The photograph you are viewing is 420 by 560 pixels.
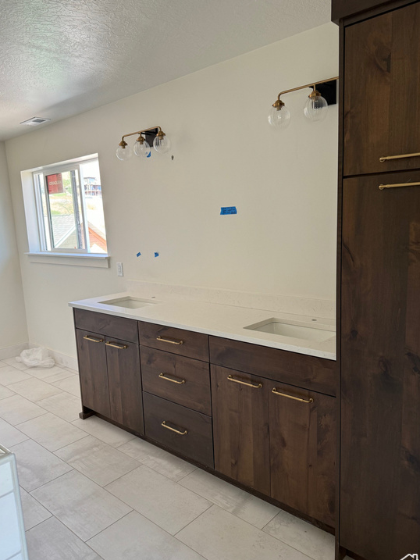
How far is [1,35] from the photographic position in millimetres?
2109

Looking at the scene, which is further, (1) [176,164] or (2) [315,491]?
(1) [176,164]

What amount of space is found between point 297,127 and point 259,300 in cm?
104

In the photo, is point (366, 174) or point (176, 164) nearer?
point (366, 174)

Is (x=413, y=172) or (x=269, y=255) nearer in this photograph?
(x=413, y=172)

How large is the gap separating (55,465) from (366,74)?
2.65m

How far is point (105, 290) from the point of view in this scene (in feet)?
12.3

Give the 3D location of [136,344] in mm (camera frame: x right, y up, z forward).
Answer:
(-471, -414, 2593)

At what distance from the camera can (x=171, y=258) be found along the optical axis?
123 inches

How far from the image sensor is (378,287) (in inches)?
57.7

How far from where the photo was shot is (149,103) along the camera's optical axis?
10.0 feet

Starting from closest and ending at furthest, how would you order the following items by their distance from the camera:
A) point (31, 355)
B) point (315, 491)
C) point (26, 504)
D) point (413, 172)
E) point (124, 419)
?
point (413, 172) → point (315, 491) → point (26, 504) → point (124, 419) → point (31, 355)

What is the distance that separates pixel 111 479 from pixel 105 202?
87.9 inches

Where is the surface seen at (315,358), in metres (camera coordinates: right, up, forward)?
(0.45, -0.34, 1.75)

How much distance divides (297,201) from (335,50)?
2.53ft

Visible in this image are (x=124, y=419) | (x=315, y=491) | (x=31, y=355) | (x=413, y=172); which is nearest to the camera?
(x=413, y=172)

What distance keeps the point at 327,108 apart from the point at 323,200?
18.3 inches

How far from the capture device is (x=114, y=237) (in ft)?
11.7

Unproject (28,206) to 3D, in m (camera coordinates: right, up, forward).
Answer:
(-2.02, 0.82, 4.55)

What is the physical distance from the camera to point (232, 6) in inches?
75.6

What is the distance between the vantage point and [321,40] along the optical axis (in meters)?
2.15

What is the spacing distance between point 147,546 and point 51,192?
144 inches

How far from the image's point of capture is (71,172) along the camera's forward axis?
13.4ft
